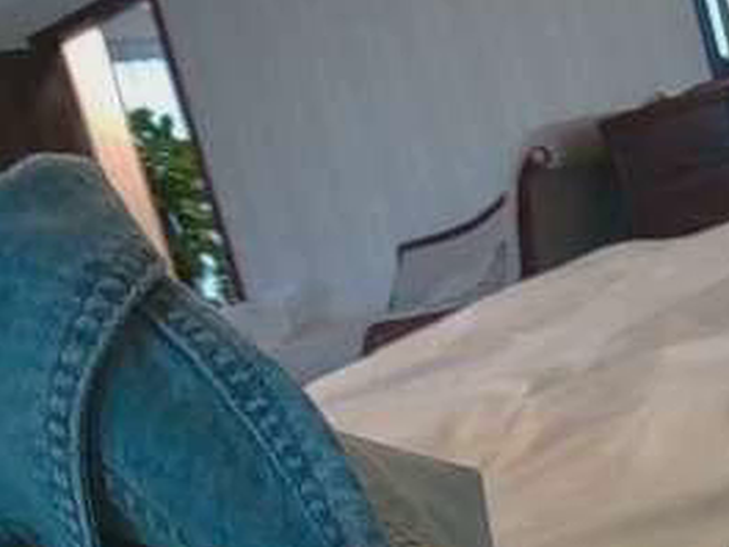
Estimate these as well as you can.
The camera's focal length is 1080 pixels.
1. Report the depth value at point column 539, row 103. Report lengths in metres. Leave out the unit.
3.92
2. Measure point column 75, row 40 to point column 653, row 462, straight line. Report lengths in metres. Leave out the unit.
5.26
3. From where the camera is, is point column 352, row 34 the more distant one compared to point column 708, row 371?
yes
4. distance camera point column 75, row 40
Report lengths in metres. Leave out the unit.
5.47
5. From this vantage point, how far off is point column 269, row 34, in metres? Leave out the unit.
4.60
6. I'm checking: point column 440, row 131 further than 7.6 metres from the camera?
no
7. What is the true 3D distance from point column 440, row 131 to point column 708, row 371, in metres? Leave out the unit.
3.54
8. What distance separates point column 653, row 462 from the camera, in metres? Leave out the unit.
0.62
